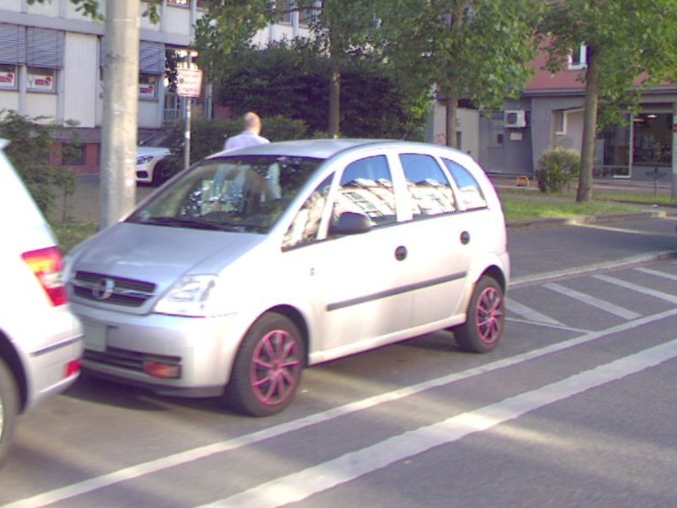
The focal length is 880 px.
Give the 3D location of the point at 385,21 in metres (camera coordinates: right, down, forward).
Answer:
(0.88, -4.29, 17.25)

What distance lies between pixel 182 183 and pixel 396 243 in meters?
1.59

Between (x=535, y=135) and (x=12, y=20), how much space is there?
25.1 m

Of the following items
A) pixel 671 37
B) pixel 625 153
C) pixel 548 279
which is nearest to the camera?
pixel 548 279

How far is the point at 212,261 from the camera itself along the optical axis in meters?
5.13

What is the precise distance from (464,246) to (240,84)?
20358mm

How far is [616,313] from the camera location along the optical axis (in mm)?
9222

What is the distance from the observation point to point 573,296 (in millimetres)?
10165

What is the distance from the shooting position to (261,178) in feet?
23.8

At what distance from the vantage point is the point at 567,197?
77.3 ft

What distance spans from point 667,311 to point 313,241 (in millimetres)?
5136

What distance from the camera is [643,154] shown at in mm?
43653

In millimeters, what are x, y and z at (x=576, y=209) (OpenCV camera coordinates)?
(4866, -972, 20401)

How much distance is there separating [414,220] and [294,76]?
2073 cm

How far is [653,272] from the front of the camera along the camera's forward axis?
12618mm

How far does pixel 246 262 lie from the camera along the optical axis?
16.8 feet

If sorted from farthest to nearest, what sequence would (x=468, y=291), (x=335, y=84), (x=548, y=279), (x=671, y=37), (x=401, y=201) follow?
(x=335, y=84)
(x=671, y=37)
(x=548, y=279)
(x=468, y=291)
(x=401, y=201)

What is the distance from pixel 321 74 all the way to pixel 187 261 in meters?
22.6

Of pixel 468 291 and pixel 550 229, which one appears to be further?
pixel 550 229

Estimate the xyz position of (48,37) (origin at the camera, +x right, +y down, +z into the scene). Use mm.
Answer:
(-8851, -6381, 25768)

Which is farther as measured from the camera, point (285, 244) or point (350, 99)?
point (350, 99)

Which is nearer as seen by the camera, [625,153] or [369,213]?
[369,213]

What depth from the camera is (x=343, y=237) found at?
580cm
